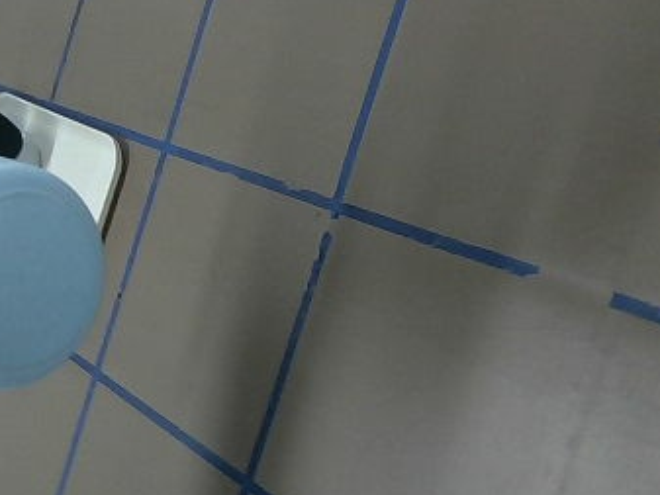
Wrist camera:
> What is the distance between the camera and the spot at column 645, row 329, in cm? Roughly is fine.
55 cm
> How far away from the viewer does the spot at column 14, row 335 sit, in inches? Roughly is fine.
11 in
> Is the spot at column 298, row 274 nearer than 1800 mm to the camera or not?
Yes
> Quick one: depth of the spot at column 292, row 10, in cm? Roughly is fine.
80 cm
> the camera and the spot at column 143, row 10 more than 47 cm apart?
Yes
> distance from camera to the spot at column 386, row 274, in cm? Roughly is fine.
68 cm
